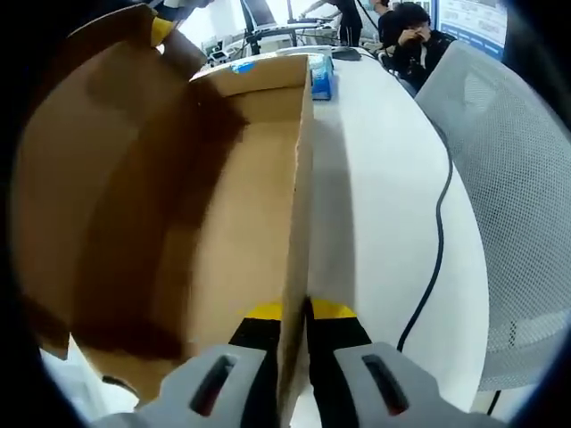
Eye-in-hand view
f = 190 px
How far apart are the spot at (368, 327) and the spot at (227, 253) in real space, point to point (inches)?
The distance is about 4.7in.
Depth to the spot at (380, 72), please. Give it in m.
That's 0.306m.
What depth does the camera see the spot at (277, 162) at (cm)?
The depth is 17.9cm.
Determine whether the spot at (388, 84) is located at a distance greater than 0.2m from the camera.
yes
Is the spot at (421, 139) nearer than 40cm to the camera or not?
yes
